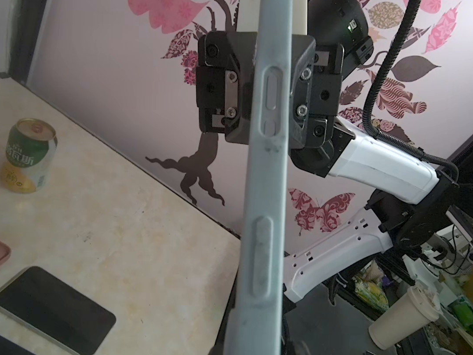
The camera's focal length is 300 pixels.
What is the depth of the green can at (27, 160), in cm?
48.8
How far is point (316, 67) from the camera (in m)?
0.22
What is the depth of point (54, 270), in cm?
46.5
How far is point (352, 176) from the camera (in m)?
0.37
